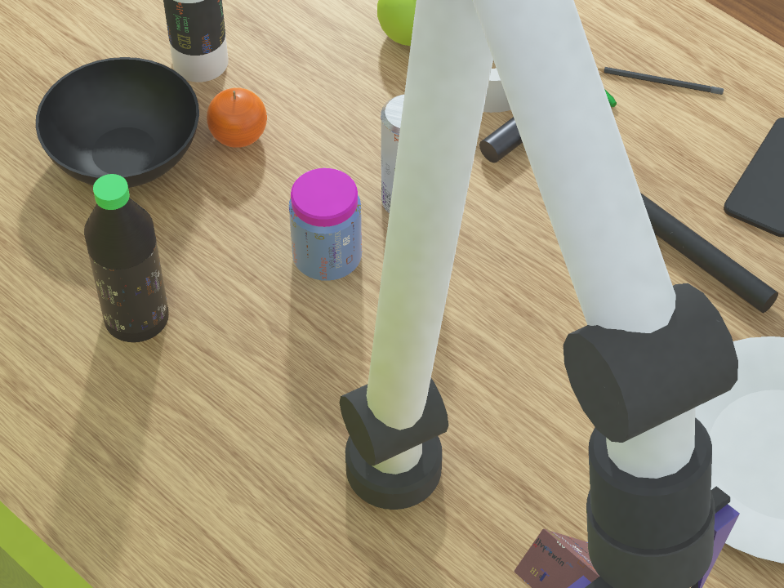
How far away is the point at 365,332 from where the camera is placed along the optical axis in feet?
5.46

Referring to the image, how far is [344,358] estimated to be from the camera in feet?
5.40

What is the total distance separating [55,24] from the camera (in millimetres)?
1909

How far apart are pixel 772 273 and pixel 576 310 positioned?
199mm

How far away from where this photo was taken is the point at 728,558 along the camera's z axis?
151.9cm

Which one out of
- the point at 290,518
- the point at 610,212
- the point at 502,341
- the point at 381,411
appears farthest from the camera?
the point at 502,341

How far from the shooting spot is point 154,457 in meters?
1.58

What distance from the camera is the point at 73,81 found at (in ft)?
5.88

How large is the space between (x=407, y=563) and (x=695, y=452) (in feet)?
1.83

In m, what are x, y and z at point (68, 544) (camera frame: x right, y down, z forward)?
(-0.284, 0.219, 1.527)

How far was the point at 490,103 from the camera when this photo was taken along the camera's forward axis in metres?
1.82

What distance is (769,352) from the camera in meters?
1.63

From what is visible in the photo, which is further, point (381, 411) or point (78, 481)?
point (78, 481)

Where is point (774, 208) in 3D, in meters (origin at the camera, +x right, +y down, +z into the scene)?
(0.383, -0.085, 1.743)

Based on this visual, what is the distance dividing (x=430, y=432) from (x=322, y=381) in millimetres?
179

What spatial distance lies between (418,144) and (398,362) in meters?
0.29

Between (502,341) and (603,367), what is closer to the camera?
(603,367)
